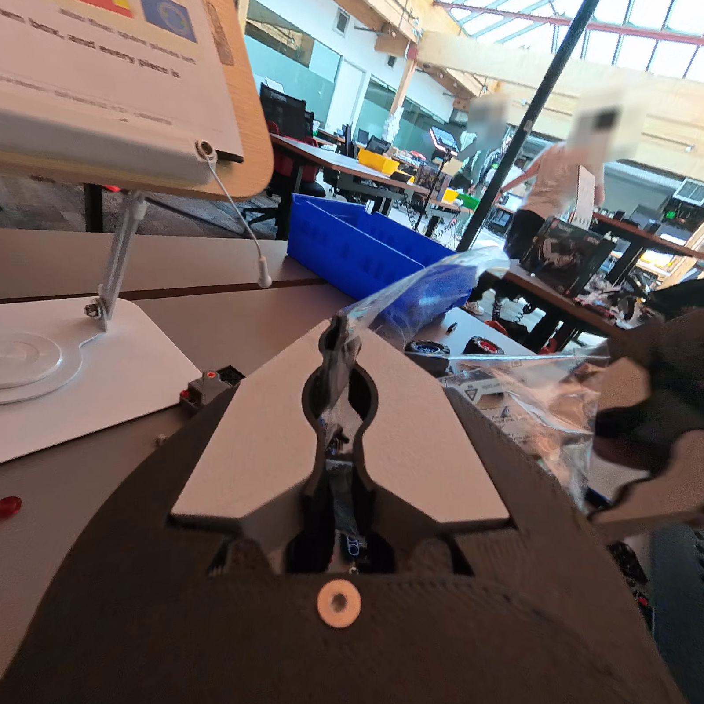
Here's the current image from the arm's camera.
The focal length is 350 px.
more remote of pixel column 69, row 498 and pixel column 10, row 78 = pixel column 69, row 498
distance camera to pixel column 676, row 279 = 4156 mm
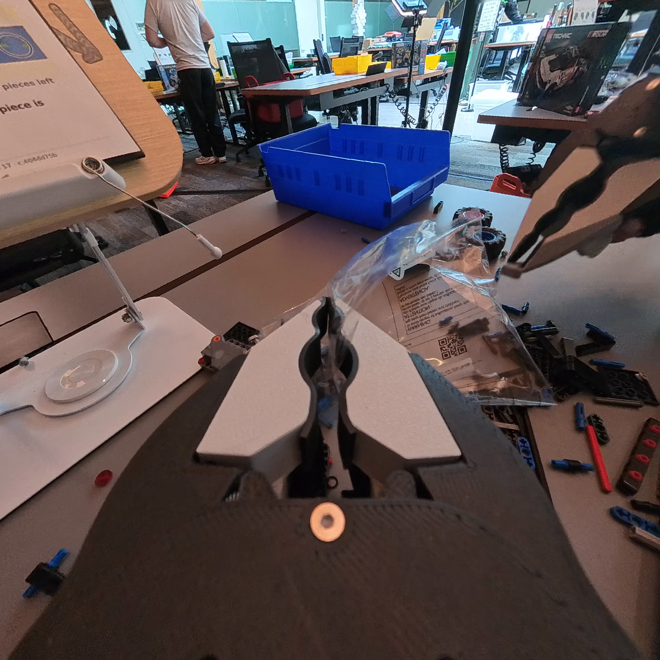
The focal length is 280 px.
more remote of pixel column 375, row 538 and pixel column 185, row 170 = pixel column 185, row 170
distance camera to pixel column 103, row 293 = 392 mm
